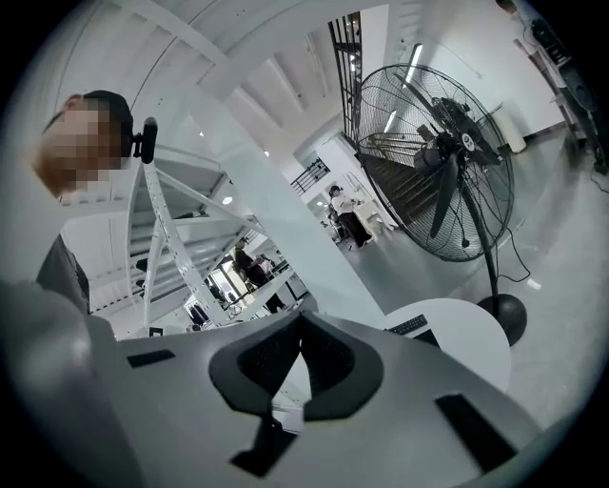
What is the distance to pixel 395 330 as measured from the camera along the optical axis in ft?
1.272

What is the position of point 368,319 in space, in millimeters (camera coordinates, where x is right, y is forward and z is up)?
(365, 724, -449)

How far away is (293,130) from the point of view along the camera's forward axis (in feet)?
17.543

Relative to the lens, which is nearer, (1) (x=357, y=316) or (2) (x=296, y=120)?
(1) (x=357, y=316)

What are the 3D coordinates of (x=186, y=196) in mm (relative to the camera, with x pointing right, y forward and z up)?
(-860, 848, 325)

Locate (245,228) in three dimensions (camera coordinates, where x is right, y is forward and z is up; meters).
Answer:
(-0.409, 0.949, 0.091)

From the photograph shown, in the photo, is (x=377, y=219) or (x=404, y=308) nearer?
(x=404, y=308)

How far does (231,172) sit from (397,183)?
3.329 meters

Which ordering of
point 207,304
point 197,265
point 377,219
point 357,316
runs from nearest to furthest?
point 207,304 → point 357,316 → point 197,265 → point 377,219

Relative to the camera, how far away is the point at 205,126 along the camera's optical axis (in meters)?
0.748

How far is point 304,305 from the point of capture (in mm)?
2475

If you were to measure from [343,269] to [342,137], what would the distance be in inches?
256.24

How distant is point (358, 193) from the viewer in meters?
2.955

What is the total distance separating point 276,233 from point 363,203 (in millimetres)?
2504

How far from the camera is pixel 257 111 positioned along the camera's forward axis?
12.931 ft

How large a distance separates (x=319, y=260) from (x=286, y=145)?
6.746 metres

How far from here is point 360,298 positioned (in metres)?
0.732

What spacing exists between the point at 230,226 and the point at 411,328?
3.210 ft

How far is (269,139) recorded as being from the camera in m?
5.632

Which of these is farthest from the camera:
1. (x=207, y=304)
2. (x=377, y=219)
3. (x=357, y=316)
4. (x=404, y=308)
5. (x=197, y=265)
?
(x=377, y=219)

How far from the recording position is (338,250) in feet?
2.561

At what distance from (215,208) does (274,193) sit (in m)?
0.301

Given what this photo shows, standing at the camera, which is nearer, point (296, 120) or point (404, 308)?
point (404, 308)
